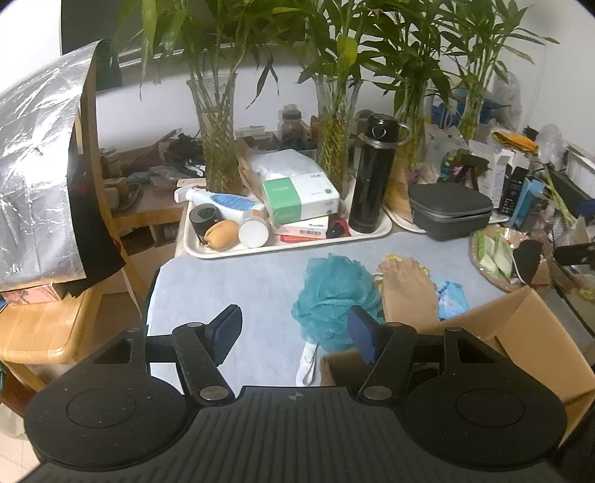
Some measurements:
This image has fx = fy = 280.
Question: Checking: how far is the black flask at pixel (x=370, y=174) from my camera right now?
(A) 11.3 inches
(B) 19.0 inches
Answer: (B) 19.0 inches

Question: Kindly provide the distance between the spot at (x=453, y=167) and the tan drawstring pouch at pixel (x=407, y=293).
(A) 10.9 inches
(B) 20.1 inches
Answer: (B) 20.1 inches

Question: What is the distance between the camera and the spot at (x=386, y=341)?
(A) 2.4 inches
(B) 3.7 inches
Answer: (B) 3.7 inches

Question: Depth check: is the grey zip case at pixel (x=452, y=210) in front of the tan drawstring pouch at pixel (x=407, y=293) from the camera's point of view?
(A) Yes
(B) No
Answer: (B) No

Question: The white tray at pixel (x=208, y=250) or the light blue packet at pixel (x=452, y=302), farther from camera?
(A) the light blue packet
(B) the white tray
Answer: (B) the white tray

